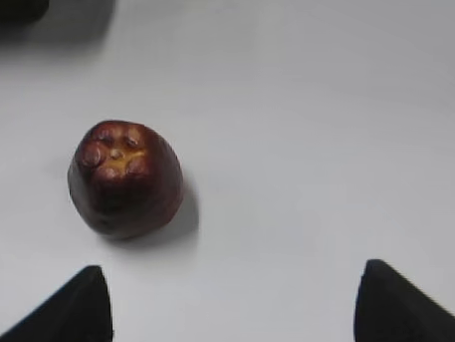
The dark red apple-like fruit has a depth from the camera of 10.3 inches.
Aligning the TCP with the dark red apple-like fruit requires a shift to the left.
